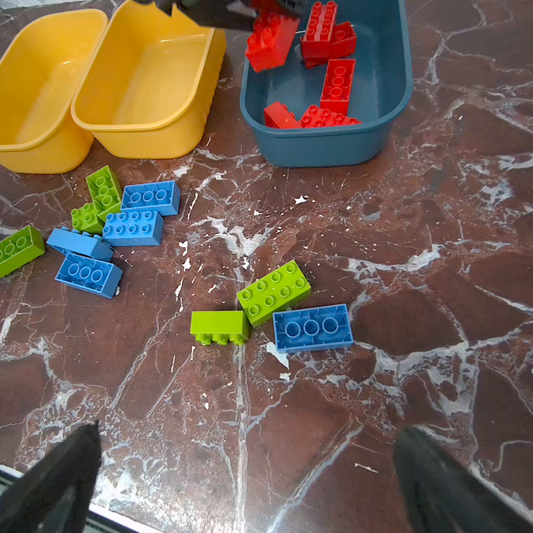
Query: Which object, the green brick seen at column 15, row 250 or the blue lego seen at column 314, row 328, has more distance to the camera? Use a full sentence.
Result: Of the green brick seen at column 15, row 250 and the blue lego seen at column 314, row 328, the one farther from the camera is the green brick.
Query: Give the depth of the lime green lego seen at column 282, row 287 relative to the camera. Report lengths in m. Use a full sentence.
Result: Measured from the camera, the lime green lego seen at column 282, row 287 is 0.277 m away.
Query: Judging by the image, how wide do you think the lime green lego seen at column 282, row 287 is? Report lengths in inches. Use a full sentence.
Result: From the image, the width of the lime green lego seen at column 282, row 287 is estimated at 1.4 in.
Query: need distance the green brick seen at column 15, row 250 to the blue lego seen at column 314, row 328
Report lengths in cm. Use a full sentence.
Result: The blue lego seen at column 314, row 328 lies at a distance from the green brick seen at column 15, row 250 of about 36.1 cm.
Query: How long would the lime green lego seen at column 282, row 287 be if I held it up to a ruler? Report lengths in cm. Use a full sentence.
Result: Based on the photo, the length of the lime green lego seen at column 282, row 287 is estimated at 6.2 cm.
